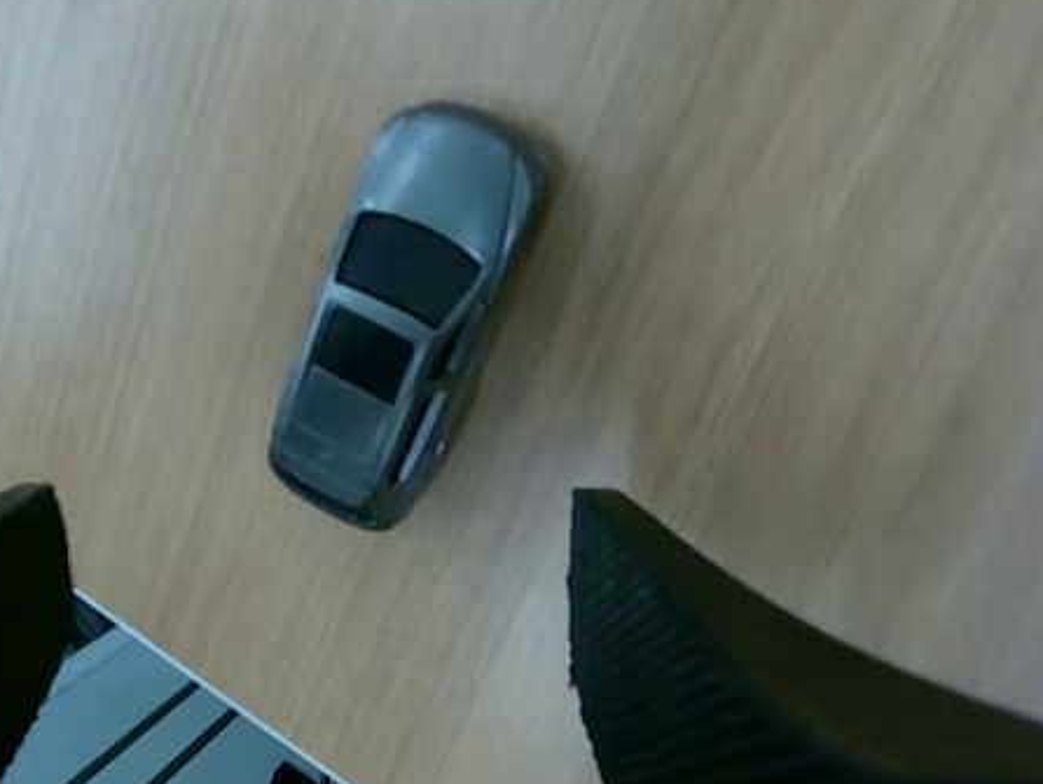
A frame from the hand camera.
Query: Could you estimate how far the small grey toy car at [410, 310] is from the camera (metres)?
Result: 0.132 m
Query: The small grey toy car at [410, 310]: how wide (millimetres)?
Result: 25 mm
